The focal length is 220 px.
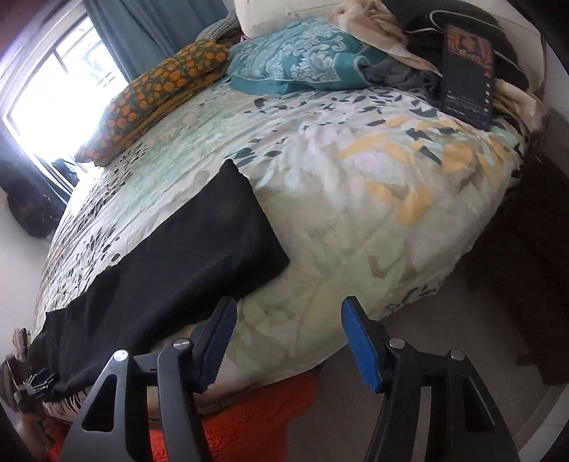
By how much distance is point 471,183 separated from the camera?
143 mm

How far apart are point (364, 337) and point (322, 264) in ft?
0.28

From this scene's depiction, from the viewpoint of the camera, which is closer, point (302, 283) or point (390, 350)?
point (390, 350)

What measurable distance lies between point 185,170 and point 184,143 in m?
0.18

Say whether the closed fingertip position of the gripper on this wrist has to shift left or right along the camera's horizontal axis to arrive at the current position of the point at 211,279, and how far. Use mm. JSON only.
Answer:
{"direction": "left", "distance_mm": 59}

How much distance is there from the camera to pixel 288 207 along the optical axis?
0.20m

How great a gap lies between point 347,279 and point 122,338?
24.1 cm

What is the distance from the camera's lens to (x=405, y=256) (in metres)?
0.15

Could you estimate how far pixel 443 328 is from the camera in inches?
17.33

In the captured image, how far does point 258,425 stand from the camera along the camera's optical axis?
0.16 m

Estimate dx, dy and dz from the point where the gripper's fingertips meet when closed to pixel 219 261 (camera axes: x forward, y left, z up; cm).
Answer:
(3.2, 5.3, 2.3)

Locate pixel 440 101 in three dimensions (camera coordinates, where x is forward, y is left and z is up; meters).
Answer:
(0.184, -0.197, 0.184)

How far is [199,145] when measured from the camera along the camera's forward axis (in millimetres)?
392

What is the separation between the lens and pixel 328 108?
28.7cm

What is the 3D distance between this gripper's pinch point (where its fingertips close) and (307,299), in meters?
0.03

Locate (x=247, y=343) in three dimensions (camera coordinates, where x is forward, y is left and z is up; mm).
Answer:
(161, 32, -80)

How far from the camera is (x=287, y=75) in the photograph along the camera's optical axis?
34.0 cm

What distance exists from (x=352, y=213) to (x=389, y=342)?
116 mm

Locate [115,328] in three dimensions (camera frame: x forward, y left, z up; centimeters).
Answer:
(19.2, 21.2, -10.4)

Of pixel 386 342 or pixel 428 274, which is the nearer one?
pixel 386 342

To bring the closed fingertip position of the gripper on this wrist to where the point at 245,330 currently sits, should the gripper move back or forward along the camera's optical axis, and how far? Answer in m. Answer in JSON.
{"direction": "forward", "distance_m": 0.033}

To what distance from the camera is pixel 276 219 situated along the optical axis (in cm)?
19.3

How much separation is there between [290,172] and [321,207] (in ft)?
0.22

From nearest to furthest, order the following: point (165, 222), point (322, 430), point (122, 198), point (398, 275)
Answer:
point (398, 275) < point (165, 222) < point (322, 430) < point (122, 198)

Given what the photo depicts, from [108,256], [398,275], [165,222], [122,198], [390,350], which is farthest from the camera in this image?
[122,198]

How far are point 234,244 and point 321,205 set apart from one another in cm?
7.8

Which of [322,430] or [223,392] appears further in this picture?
[322,430]
